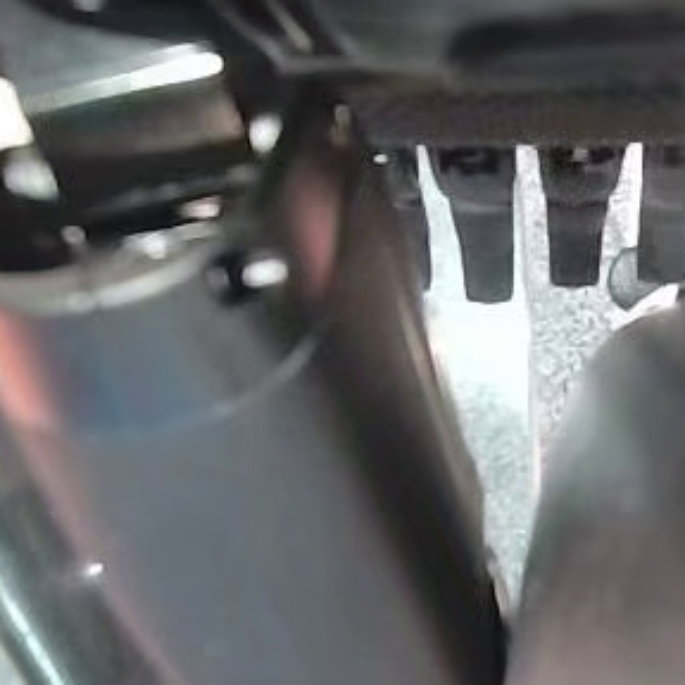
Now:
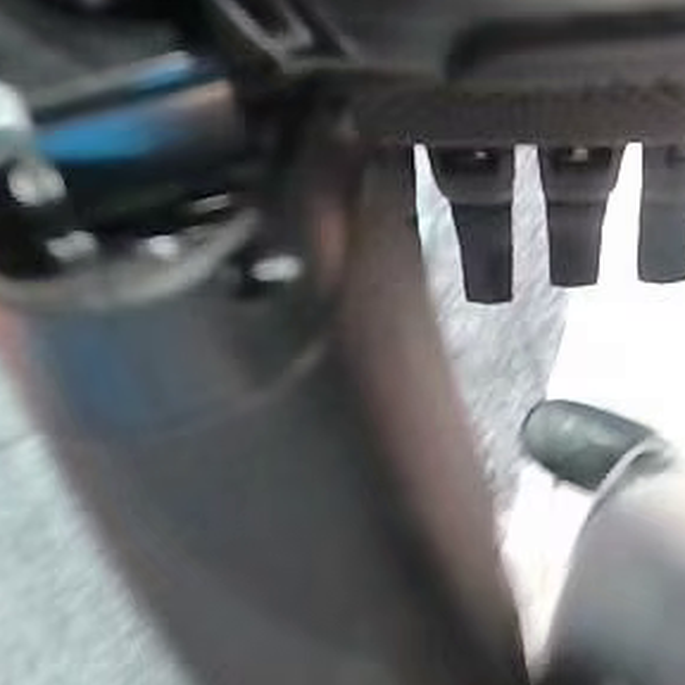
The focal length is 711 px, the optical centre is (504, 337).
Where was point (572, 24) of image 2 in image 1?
on the gripper
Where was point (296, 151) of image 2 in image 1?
on the gripper
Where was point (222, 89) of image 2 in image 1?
moved
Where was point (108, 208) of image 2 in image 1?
on the gripper
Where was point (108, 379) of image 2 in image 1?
on the gripper
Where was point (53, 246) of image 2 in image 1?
on the gripper
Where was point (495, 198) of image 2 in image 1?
on the gripper
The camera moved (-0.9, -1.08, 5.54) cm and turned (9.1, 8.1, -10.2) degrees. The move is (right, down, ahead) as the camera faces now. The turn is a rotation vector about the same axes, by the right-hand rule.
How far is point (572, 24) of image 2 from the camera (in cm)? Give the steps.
In image 1: it moves with the camera, so can't triangulate
Estimated depth ~ 5.3 cm
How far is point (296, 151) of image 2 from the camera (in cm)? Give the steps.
In image 1: it moves with the camera, so can't triangulate
Estimated depth ~ 6.0 cm
